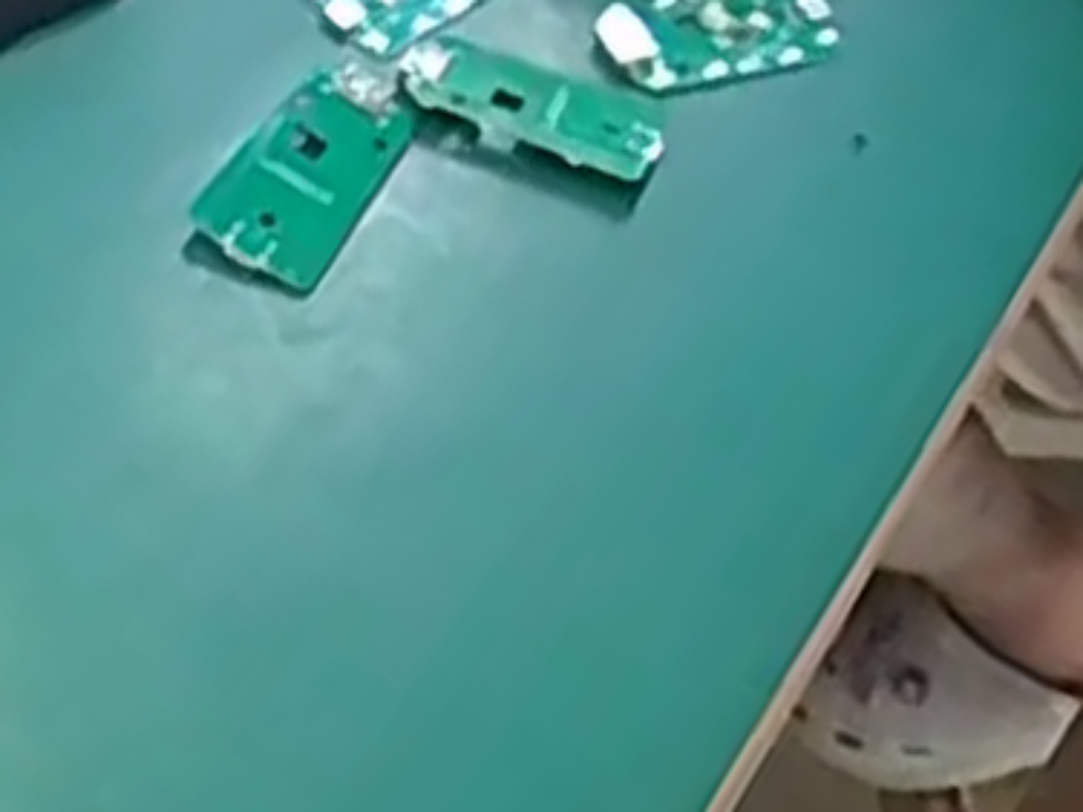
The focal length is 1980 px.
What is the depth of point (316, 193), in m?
0.452
